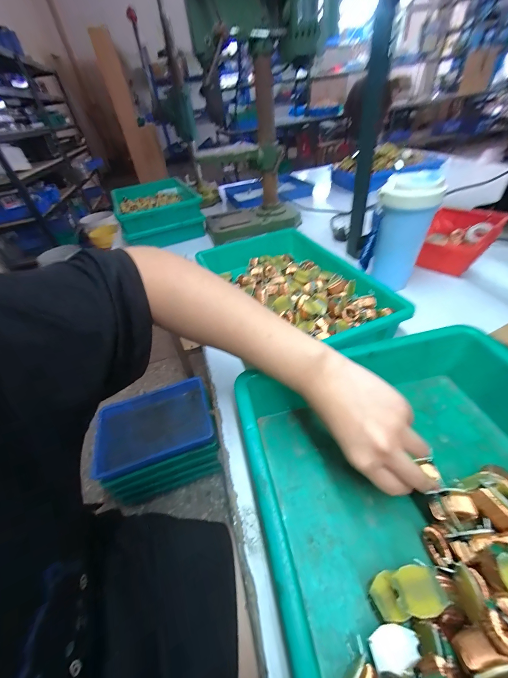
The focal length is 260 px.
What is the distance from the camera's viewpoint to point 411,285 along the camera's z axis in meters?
0.51

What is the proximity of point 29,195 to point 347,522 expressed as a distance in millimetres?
2791

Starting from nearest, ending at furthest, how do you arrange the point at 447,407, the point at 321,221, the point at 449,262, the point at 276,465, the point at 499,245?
1. the point at 276,465
2. the point at 447,407
3. the point at 449,262
4. the point at 499,245
5. the point at 321,221

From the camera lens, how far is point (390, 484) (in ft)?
0.68

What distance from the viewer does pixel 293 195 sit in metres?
1.01

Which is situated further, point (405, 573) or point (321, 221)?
point (321, 221)

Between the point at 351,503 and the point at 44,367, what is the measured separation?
292 mm

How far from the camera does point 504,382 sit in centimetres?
27.6

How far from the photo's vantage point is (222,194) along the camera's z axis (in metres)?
1.12

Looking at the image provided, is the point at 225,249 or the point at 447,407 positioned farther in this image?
the point at 225,249

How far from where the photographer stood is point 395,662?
166 millimetres

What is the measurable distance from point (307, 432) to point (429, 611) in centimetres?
16.0

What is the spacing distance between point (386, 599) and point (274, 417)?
17.6 cm

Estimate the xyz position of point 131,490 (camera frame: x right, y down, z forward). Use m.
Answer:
(-0.404, 0.499, 0.866)

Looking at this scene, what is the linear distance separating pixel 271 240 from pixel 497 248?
49.2 cm

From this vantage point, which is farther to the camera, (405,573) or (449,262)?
(449,262)

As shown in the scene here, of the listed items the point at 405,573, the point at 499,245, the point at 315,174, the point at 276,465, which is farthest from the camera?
the point at 315,174

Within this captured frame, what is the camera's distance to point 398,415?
20.8 centimetres

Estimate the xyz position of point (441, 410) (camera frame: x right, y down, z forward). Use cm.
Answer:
(22.4, 8.5, 31.4)

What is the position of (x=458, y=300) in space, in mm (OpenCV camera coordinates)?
(366, -68, 469)

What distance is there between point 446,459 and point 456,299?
0.33m

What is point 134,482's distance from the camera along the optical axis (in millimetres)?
848

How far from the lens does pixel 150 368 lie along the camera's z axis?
1457 millimetres
